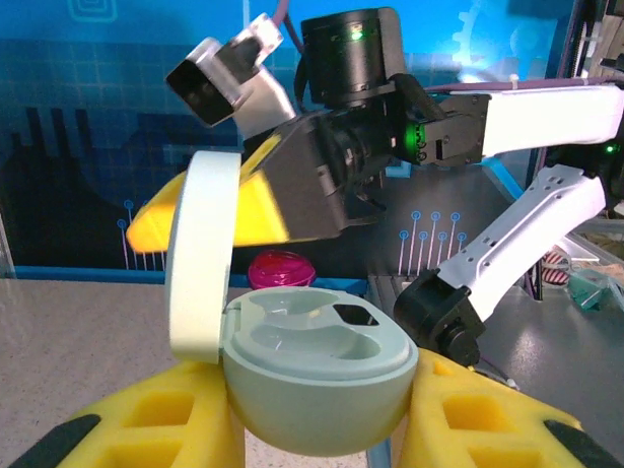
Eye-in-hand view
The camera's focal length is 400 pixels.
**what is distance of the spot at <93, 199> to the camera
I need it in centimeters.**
73.4 cm

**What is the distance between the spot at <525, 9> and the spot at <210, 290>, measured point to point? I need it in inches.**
29.0 in

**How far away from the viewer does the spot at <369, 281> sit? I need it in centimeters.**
74.3 cm

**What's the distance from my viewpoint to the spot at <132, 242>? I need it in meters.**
0.252 m

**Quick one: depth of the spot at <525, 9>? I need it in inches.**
23.9 in

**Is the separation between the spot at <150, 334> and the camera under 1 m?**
yes

